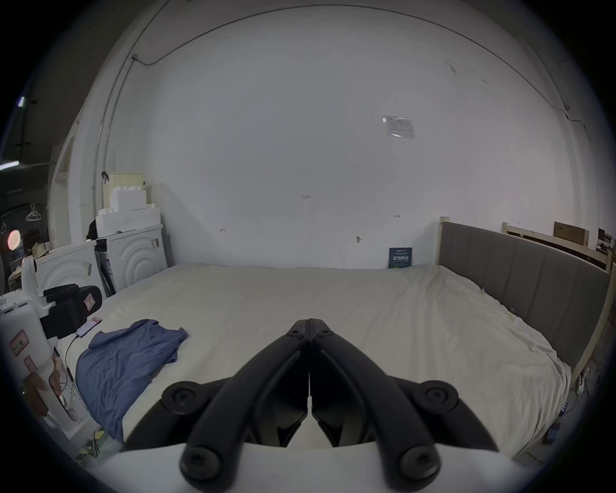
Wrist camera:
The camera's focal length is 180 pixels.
**Question:** The spot at pixel x=374, y=238 farther than the spot at pixel x=363, y=292 by?
**Answer:** 0.380 m

**Question:** The spot at pixel x=437, y=124 farther than the spot at pixel x=372, y=310 by?
**Answer:** 0.286 m

**Question:** Give the depth of the spot at pixel x=415, y=165 relative to the camera.
**Answer:** 1.027 m

**Question:** Any idea how far the spot at pixel x=346, y=111 is from the spot at pixel x=415, y=165?
**Answer:** 0.597 m

**Question:** How far away does the spot at pixel x=346, y=111 sit from the point where this was shot?
**Answer:** 1.002 m

**Question:** From this vantage point, how far off is the spot at pixel x=384, y=172?
**Answer:** 1.070 m

